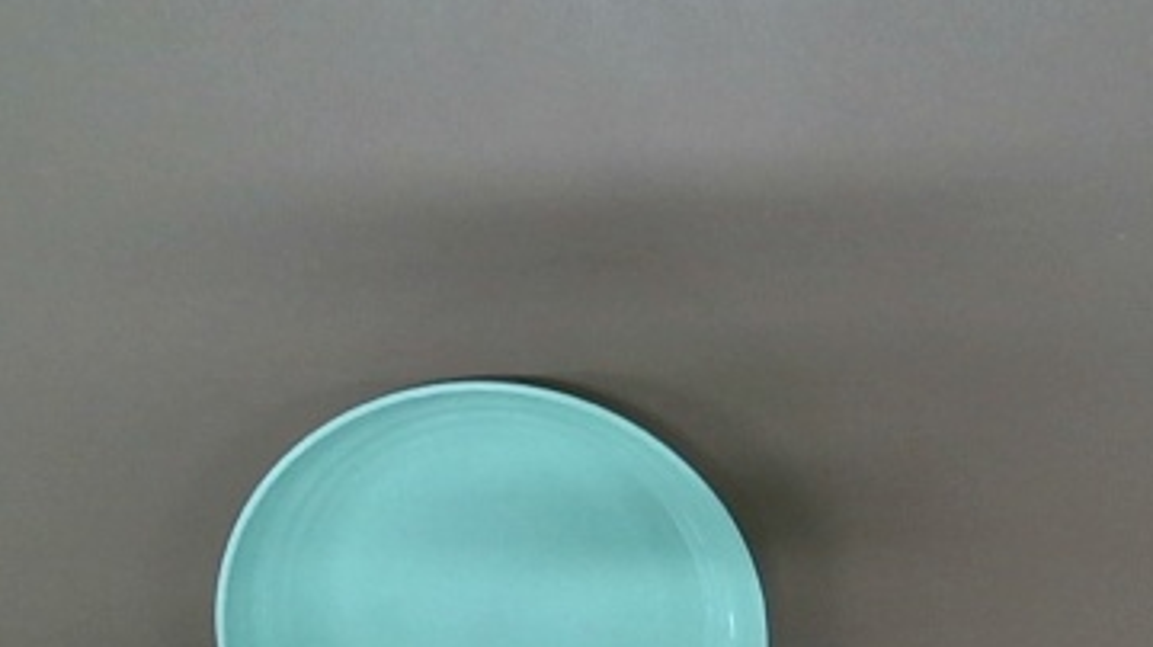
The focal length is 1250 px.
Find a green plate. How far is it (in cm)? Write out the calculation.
Location: (494, 629)
Opposite edges: (219, 629), (767, 629)
Apparent size = 767 − 219 = 548 px
Actual size ≈ 19.7 cm
Depth = focal length × actual size ÷ apparent size = 1250 × 19.7 ÷ 548 = 44.9 cm
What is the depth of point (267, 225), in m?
0.424
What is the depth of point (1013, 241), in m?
0.427
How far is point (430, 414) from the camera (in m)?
0.435
